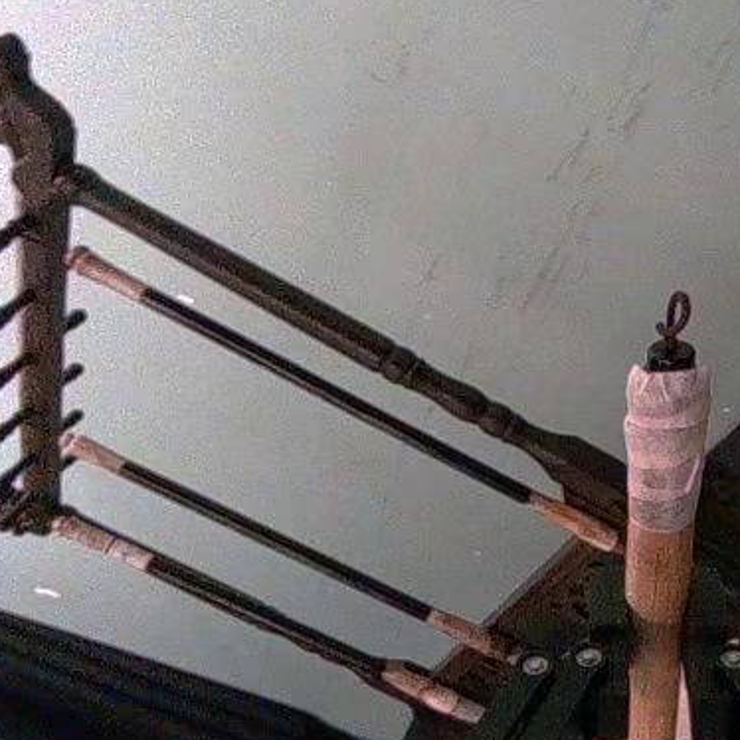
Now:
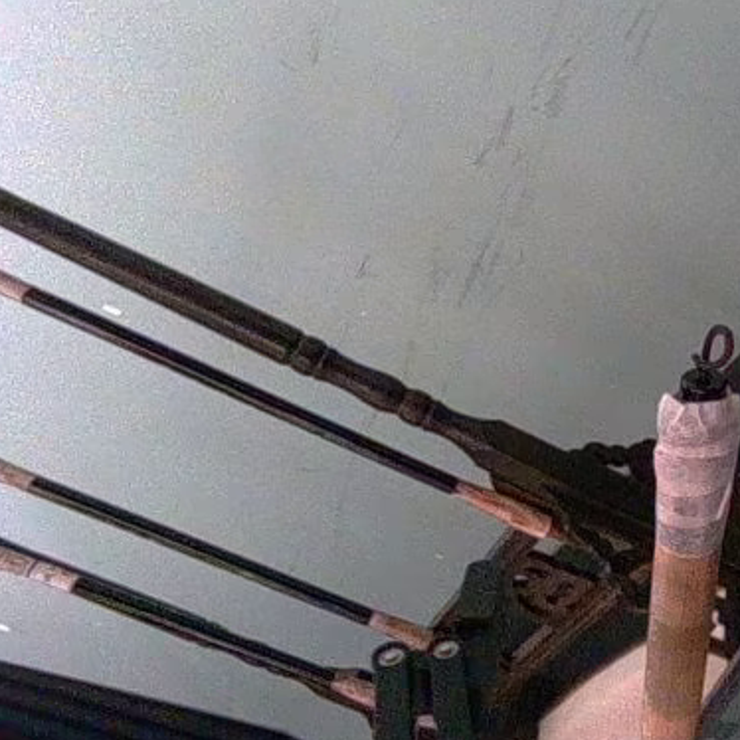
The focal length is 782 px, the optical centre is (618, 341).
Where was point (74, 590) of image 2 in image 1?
[147, 569]
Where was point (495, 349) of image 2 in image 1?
[553, 356]
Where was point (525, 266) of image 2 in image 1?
[589, 278]
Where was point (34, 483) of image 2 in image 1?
[125, 467]
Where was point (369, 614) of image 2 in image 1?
[427, 610]
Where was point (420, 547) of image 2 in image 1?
[462, 541]
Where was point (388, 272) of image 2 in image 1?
[455, 277]
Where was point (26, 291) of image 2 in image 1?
[143, 291]
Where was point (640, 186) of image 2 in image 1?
[708, 209]
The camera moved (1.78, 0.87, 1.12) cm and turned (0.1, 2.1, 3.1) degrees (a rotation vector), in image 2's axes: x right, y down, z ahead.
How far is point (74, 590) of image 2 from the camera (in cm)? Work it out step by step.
Match in image 1: (147, 569)
Lens distortion: too large to triangulate
Depth by eye ≈ 37.9 cm
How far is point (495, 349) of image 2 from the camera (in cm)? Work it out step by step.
Match in image 1: (553, 356)
Lens distortion: small
With the camera's turn undone = (553, 356) rotated by (-0.1, -2.1, -3.1) degrees = (525, 362)
Disparity in x = 525 - 495 = 30 px
Pixels from centre = 525 - 618 = -93 px
Depth = (focal length · move right - pixels from centre · move ahead) / disparity = (782 · 1.78 - (-93) · 1.12) / 30 = (1391.96 - (-104.16)) / 30 = 1496.12 / 30 = 49.9 cm
